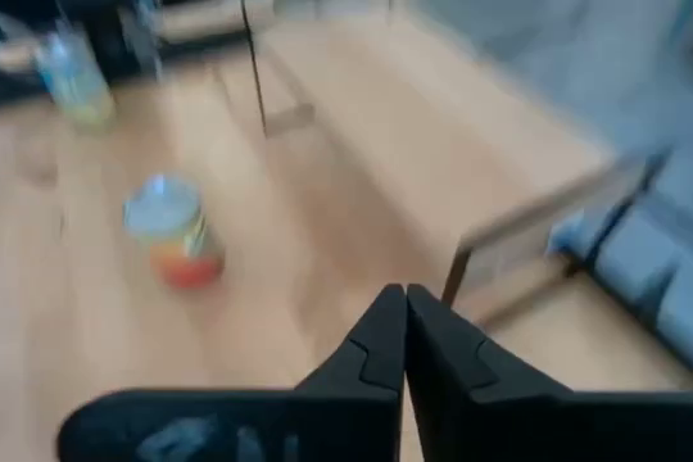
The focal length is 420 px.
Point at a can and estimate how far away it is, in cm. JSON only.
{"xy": [164, 218], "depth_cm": 36.5}
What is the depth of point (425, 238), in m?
0.298
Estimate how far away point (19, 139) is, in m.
0.570
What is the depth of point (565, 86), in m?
2.048
